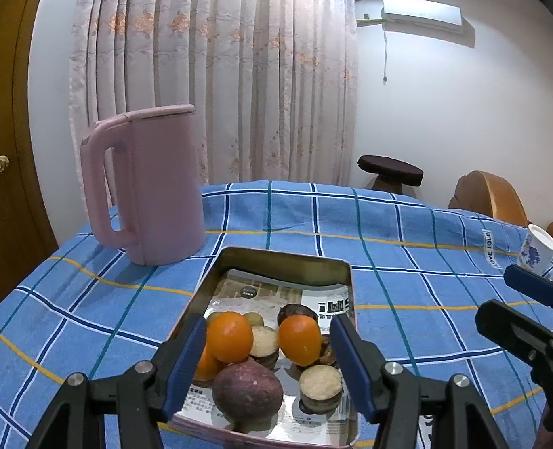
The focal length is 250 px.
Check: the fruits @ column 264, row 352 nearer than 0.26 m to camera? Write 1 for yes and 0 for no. 1
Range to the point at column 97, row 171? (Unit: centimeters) I'd estimate 21.4 cm.
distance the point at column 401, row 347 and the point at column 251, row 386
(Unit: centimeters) Roughly 16.9 cm in a straight line.
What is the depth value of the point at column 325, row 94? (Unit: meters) I'd estimate 1.886 m.
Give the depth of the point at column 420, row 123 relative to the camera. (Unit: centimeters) Looks like 213.0 cm.
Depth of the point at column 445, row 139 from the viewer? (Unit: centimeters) Somewhere near 205.0 cm.
